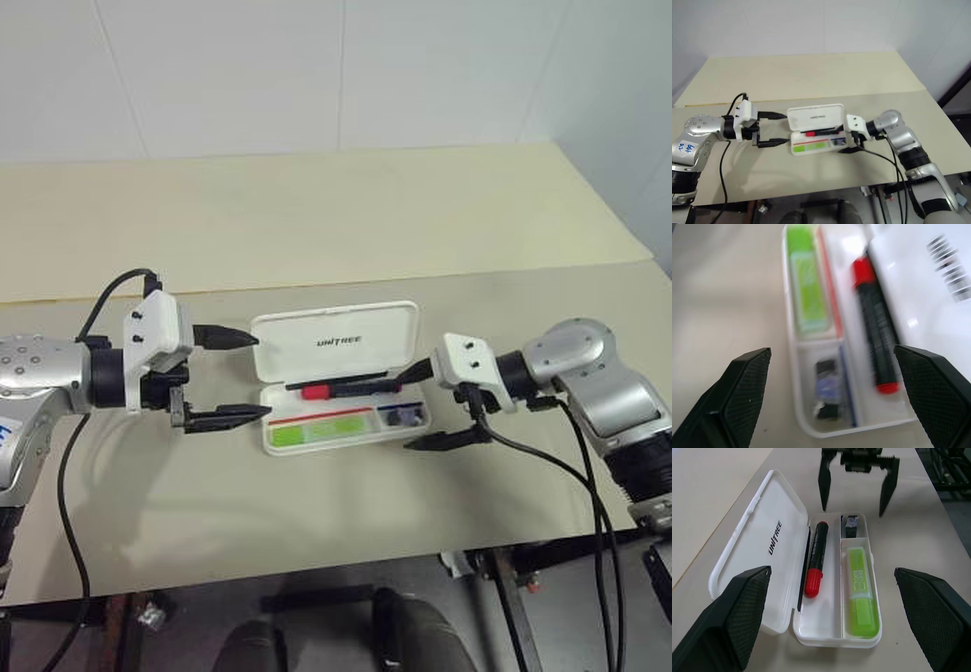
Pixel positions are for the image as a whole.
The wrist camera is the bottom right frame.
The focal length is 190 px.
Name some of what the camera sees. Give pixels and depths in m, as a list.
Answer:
- lid (761, 546): 0.176 m
- red marker (816, 557): 0.228 m
- green marker (859, 585): 0.207 m
- case tray (836, 635): 0.176 m

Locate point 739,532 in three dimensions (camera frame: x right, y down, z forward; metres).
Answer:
(-0.067, -0.023, 0.151)

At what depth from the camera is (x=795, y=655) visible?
17.0 cm

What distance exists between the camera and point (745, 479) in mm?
432

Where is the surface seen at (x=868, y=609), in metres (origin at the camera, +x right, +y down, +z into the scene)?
(0.048, 0.050, 0.187)

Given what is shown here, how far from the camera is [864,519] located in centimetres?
27.4

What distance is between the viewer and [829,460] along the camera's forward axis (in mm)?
236

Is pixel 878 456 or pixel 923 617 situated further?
pixel 878 456

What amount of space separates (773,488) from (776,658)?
0.184 metres

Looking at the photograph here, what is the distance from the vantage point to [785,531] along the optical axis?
8.78 inches

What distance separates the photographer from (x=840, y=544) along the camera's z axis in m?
0.245

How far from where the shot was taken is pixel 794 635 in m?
0.184

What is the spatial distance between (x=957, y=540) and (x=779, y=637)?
254 mm

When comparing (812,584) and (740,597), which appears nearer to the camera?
(740,597)

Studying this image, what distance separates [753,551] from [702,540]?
195mm

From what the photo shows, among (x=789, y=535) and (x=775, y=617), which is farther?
(x=789, y=535)

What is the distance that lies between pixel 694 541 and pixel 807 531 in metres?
0.191

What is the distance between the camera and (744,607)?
2.72 inches
